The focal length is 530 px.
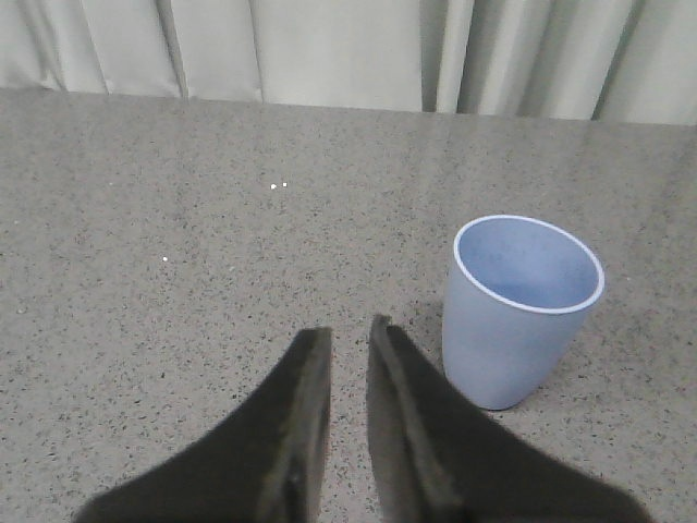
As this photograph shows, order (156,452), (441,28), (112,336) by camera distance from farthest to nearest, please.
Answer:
(441,28)
(112,336)
(156,452)

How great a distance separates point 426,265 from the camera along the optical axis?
17.23 inches

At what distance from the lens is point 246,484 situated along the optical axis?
0.204ft

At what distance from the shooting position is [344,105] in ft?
2.150

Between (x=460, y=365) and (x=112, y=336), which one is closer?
(x=460, y=365)

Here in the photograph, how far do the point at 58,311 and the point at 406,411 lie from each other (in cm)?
36.3

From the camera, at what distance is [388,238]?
462 mm

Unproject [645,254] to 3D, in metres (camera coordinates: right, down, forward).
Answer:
(0.256, 0.015, 0.467)

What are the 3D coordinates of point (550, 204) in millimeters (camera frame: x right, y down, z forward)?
(194, -32, 518)

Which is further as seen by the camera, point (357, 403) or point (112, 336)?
point (112, 336)

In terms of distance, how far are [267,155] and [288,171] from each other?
3.7 cm

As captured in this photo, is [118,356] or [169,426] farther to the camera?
[118,356]

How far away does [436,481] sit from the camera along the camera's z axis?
66 mm

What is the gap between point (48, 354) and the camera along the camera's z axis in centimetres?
34.7

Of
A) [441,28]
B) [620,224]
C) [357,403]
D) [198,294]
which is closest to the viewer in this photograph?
[357,403]

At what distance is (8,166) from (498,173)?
1.576ft

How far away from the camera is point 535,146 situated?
1.998ft

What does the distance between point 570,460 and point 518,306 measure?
121mm

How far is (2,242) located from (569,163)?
54.1 centimetres

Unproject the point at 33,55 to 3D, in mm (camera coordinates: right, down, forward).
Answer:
(-362, -208, 615)

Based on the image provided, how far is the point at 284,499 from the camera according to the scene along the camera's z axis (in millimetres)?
64

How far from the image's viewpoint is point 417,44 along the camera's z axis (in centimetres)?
61.7

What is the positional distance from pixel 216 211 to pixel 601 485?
0.440 meters
